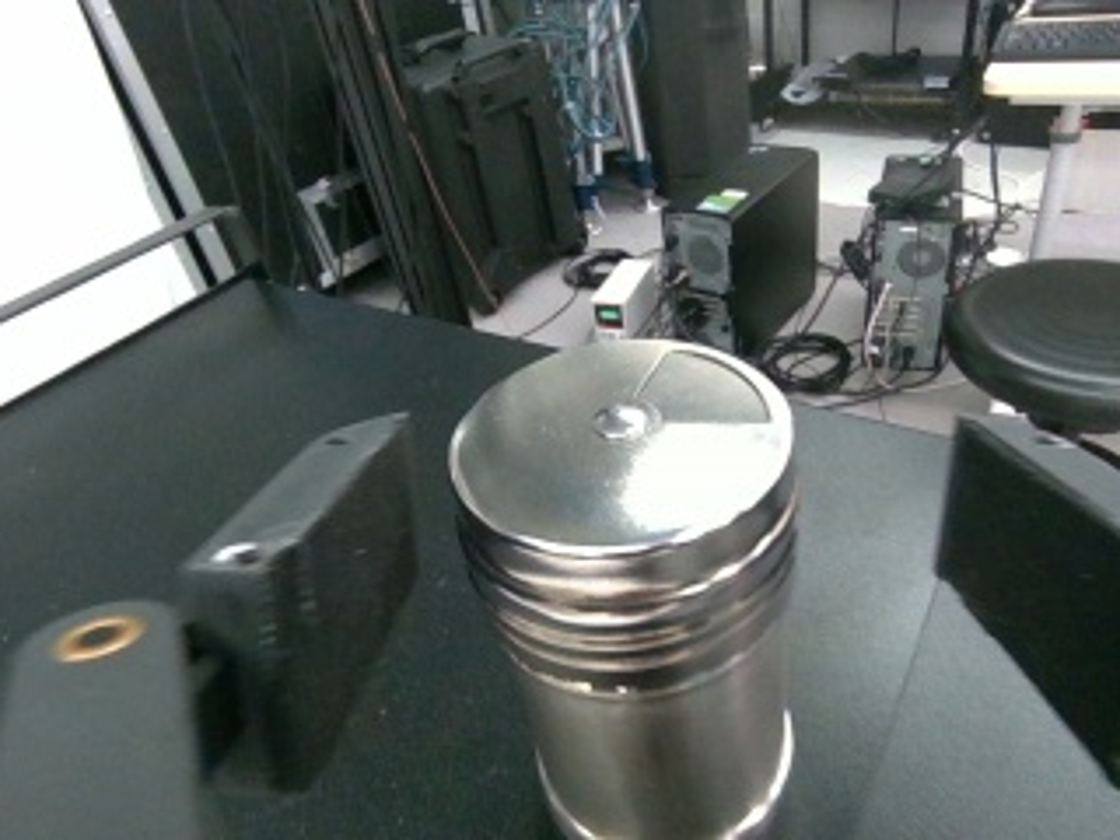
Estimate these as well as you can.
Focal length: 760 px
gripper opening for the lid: 3.7 cm
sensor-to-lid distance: 8.4 cm
